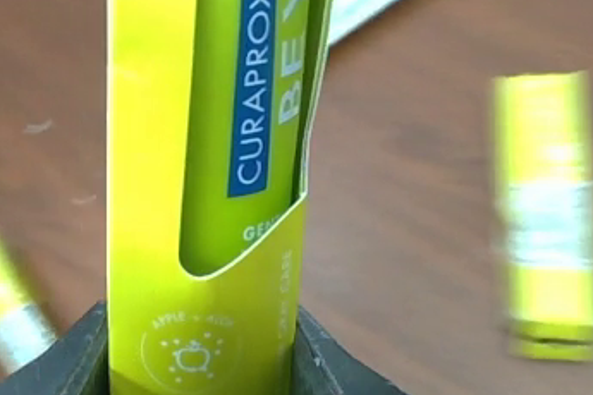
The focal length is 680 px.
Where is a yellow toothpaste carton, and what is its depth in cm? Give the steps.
Location: (545, 162)
Opposite edges: (537, 76), (564, 359)
Span in the image = sqrt((564 - 537)^2 + (359 - 76)^2) = 284 px
Physical span ≈ 17.3 cm
Distance from the camera = focal length * physical span / span in the image = 680 * 17.3 / 284 = 41.4 cm
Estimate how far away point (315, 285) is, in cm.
45.3
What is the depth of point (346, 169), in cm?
47.3
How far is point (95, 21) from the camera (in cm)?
59.1
